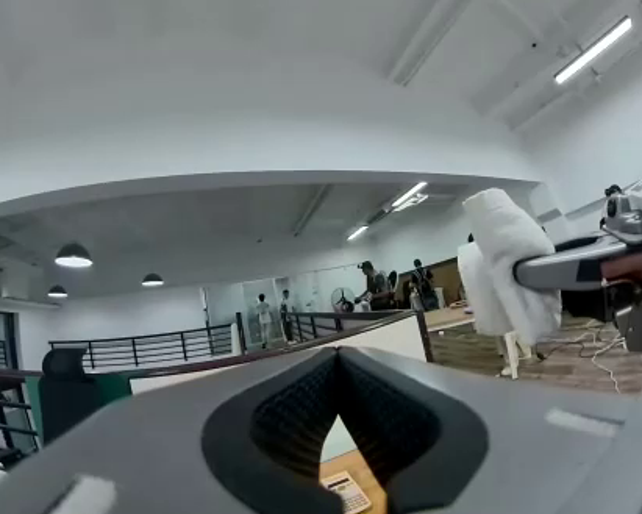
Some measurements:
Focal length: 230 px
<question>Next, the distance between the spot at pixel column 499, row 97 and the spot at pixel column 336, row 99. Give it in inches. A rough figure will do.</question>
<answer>roughly 112 in</answer>
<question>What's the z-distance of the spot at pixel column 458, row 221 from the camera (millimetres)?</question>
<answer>roughly 4837 mm</answer>
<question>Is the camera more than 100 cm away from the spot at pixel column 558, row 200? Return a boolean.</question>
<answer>true</answer>
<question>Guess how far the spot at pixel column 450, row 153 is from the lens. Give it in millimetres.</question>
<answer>roughly 2252 mm</answer>
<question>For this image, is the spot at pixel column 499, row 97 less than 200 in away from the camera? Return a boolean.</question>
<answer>true</answer>
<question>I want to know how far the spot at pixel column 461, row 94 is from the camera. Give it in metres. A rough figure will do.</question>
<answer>roughly 2.73 m</answer>
